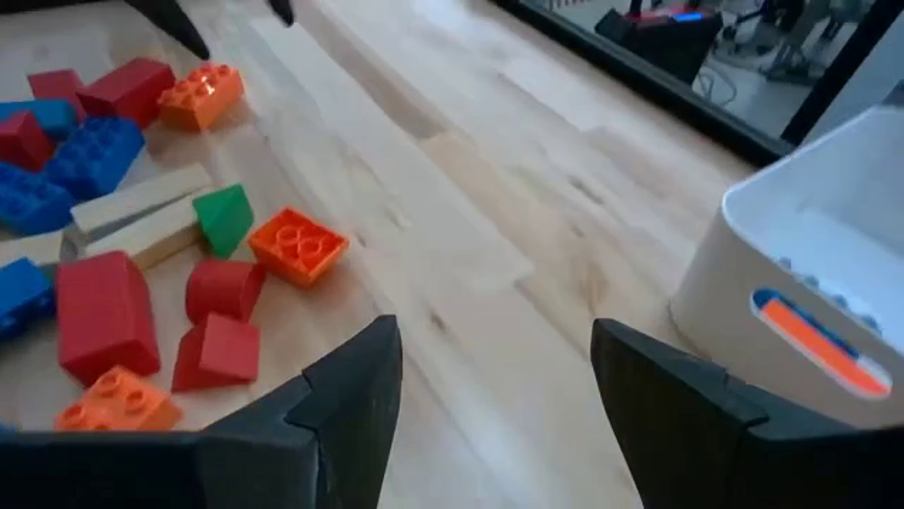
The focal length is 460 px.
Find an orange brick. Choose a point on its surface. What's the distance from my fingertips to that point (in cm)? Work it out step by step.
Where the fingertips would meet: pixel (504, 336), depth ≈ 10.9 cm
Orange brick: pixel (297, 246), depth ≈ 26.1 cm
Forward = object depth − fingertip depth = 26.1 − 10.9 = 15.2 cm
Right of the fingertips ≈ -10.2 cm
Down from the fingertips ≈ -2.5 cm
Straight-line distance = √(forward² + right² + down²) = √(15.2² + (-10.2)² + (-2.5)²) = 18.5 cm
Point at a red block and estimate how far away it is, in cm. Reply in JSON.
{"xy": [105, 317], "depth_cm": 21.0}
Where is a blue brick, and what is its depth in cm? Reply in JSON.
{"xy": [92, 160], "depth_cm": 29.4}
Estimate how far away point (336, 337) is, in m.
0.246
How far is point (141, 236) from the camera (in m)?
0.262
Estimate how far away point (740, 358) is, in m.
0.226
